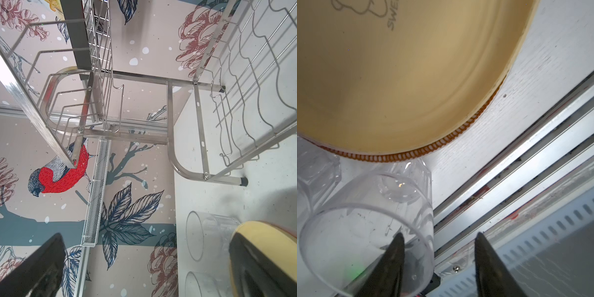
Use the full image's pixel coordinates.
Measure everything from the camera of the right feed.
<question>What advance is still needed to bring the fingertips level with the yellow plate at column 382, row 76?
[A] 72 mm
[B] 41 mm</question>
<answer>A</answer>
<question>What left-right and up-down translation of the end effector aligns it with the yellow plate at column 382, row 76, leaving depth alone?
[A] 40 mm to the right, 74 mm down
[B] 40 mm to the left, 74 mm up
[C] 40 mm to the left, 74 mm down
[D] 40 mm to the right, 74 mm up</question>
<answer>B</answer>
